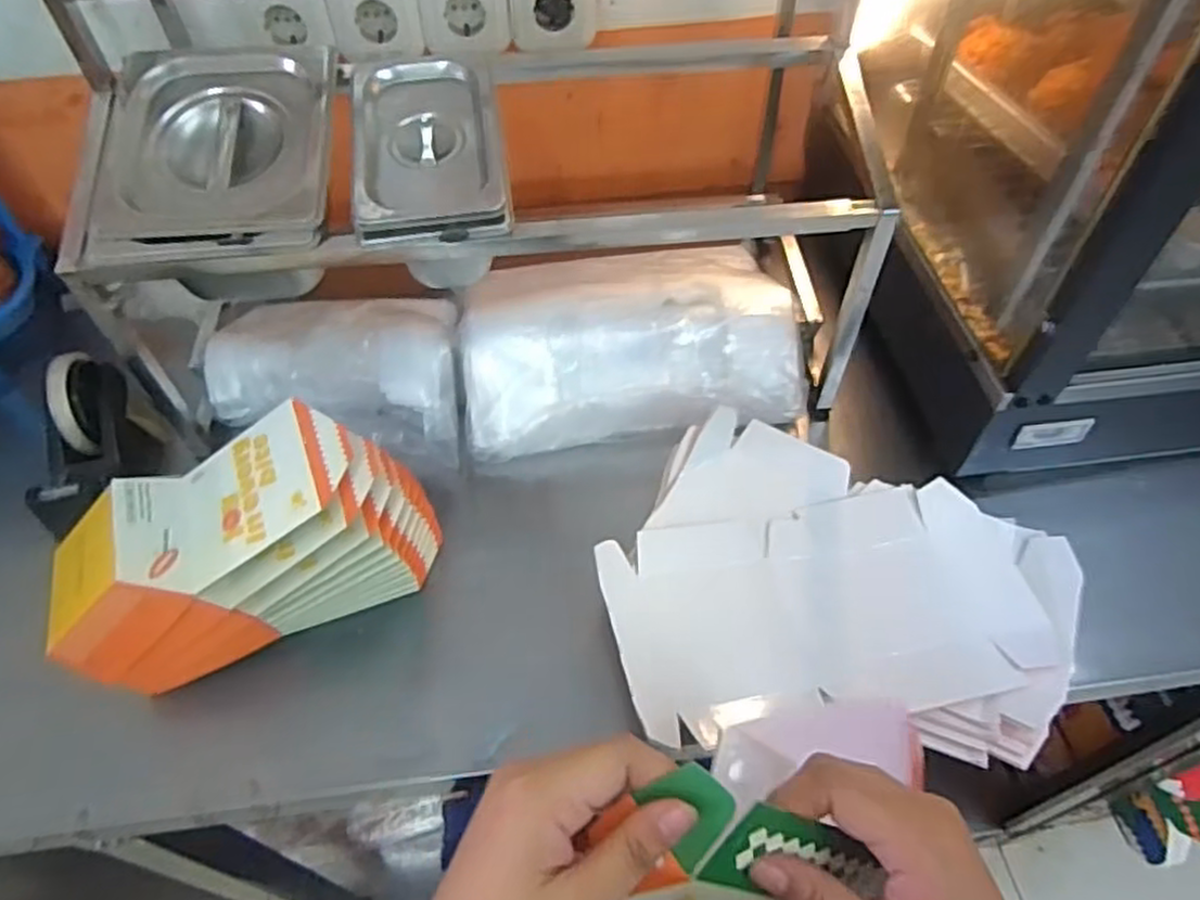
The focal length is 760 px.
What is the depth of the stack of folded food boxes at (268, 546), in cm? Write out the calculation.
Endpoints: (45, 645), (424, 491)
Real span: about 30.7 cm
Span in the image = sqrt((424 - 45)^2 + (645 - 491)^2) = 409 px
Depth = focal length * real span / span in the image = 760 * 30.7 / 409 = 57.0 cm
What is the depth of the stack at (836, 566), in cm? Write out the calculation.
Endpoints: (599, 587), (1083, 587)
Real span: about 37.7 cm
Span in the image = 1083 - 599 = 484 px
Depth = focal length * real span / span in the image = 760 * 37.7 / 484 = 59.2 cm
